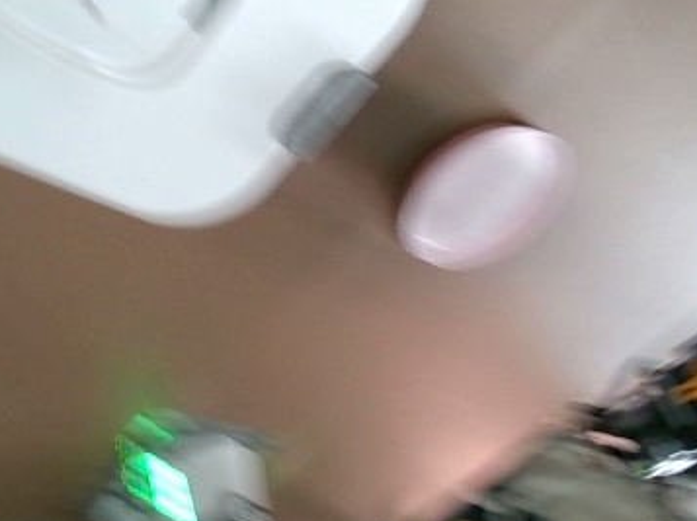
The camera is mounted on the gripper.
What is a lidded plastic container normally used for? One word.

Storage

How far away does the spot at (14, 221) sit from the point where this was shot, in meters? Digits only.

0.609

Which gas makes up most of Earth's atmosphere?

Nitrogen

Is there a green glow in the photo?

Yes, at the lower left.

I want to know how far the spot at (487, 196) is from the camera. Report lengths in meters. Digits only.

0.842

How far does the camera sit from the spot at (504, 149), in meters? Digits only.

0.797

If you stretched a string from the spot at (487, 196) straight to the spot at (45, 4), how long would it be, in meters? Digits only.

0.571

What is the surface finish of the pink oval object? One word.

Glossy

